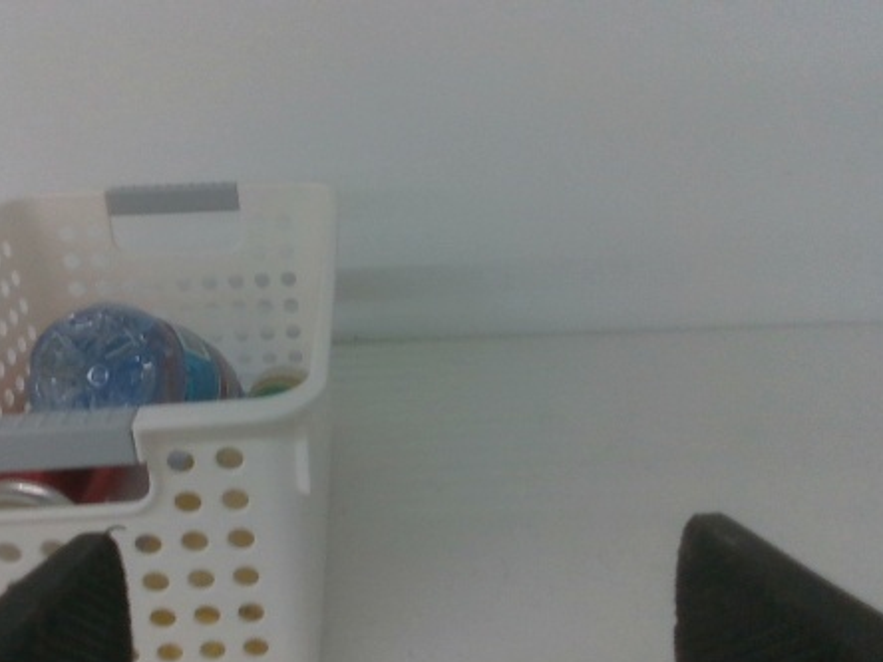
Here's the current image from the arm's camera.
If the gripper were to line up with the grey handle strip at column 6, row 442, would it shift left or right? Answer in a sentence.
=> From the hand's current position, the grey handle strip at column 6, row 442 is to the left.
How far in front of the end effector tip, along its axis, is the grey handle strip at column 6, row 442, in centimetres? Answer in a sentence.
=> The approach depth from the fingertips to the grey handle strip at column 6, row 442 is about 12.7 cm.
